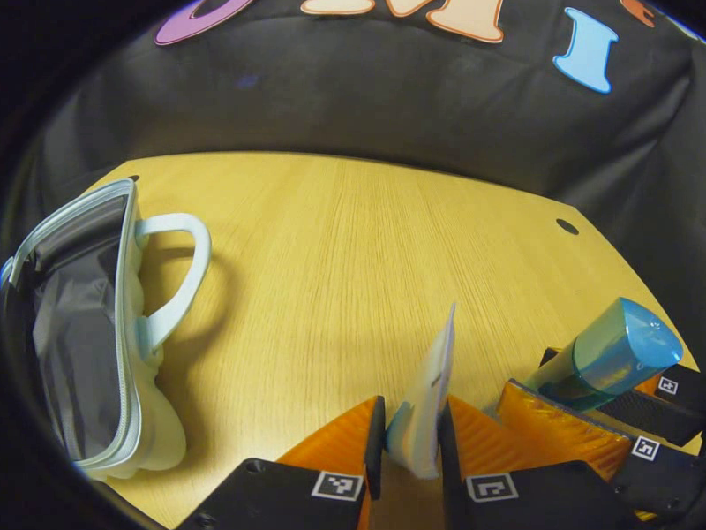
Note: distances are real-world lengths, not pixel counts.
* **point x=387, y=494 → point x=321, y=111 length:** 54.3 cm.
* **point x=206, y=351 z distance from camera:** 17.9 cm.
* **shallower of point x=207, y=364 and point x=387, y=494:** Point x=387, y=494.
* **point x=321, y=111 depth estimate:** 41.7 cm.
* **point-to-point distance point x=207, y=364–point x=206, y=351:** 1.2 cm.
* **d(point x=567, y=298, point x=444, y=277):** 16.1 cm.
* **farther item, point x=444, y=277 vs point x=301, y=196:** Point x=301, y=196.
